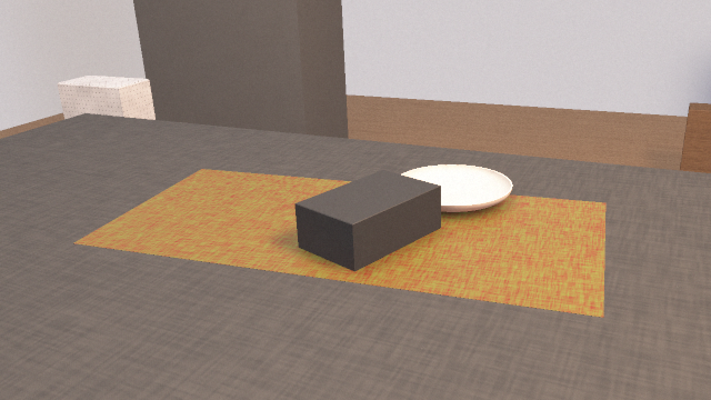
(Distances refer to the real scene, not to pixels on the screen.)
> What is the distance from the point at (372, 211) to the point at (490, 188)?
25.6cm
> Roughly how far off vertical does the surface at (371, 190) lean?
90°
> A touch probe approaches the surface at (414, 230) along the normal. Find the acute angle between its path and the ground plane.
0°
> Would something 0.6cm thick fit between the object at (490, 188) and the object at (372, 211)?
Yes
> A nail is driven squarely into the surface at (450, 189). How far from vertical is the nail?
0°
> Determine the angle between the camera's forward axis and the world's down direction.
68°
